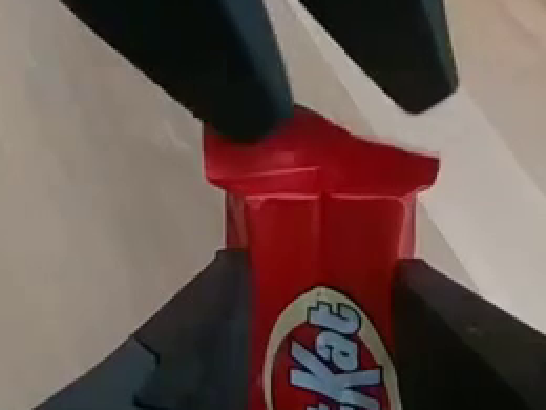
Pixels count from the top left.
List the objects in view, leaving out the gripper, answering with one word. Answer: candy
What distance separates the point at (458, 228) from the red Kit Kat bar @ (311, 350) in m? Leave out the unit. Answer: 0.171
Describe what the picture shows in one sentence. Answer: A red Kit Kat package is seen up close between the dark fingers of a gripper, above a pale surface.
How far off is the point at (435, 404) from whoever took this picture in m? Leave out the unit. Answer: 0.086
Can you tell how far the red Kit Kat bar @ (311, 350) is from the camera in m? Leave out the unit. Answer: 0.105
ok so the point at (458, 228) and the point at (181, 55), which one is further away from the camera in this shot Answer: point at (458, 228)
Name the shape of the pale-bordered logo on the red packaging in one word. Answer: Oval
